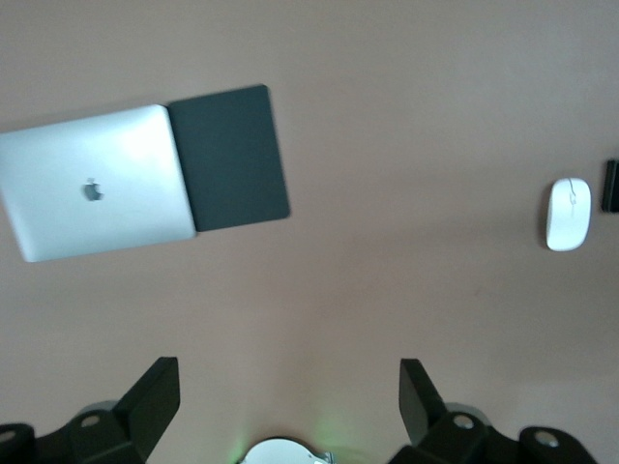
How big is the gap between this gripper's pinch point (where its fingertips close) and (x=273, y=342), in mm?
520

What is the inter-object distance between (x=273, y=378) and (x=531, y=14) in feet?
2.325

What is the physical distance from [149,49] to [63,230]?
326 millimetres

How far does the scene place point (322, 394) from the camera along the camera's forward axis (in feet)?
2.259

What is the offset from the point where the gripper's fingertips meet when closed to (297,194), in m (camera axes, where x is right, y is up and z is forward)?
(-0.014, 0.128, 0.436)

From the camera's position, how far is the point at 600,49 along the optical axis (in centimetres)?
53.8

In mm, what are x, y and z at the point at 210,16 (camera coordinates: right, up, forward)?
(-149, 320, 542)

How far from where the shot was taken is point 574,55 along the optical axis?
0.541m

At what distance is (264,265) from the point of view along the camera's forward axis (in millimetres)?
630

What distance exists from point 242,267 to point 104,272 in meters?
0.240

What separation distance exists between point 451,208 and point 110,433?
22.85 inches

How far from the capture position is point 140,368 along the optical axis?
0.687 metres

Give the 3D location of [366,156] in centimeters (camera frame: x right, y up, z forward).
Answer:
(8.3, 12.5, 58.3)

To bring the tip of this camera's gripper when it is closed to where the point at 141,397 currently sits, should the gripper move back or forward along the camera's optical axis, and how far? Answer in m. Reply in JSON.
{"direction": "back", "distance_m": 0.047}

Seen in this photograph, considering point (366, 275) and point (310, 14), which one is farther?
point (366, 275)

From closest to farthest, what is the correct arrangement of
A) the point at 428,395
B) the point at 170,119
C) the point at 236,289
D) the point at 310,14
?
the point at 428,395, the point at 310,14, the point at 170,119, the point at 236,289

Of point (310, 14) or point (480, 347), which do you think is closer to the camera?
point (310, 14)

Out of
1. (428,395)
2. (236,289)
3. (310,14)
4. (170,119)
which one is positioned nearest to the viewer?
(428,395)

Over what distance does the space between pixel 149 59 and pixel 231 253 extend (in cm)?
32.2

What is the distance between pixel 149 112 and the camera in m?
0.565

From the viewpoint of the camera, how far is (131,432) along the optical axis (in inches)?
4.42

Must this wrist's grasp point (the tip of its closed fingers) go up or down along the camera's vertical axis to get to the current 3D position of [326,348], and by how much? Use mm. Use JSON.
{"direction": "down", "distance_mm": 137}

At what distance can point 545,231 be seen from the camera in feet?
1.985

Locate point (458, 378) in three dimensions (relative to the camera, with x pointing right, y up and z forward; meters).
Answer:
(0.264, -0.257, 0.672)

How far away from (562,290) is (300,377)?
47.7 centimetres

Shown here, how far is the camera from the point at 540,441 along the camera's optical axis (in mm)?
95

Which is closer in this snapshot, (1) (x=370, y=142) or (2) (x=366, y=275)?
(1) (x=370, y=142)
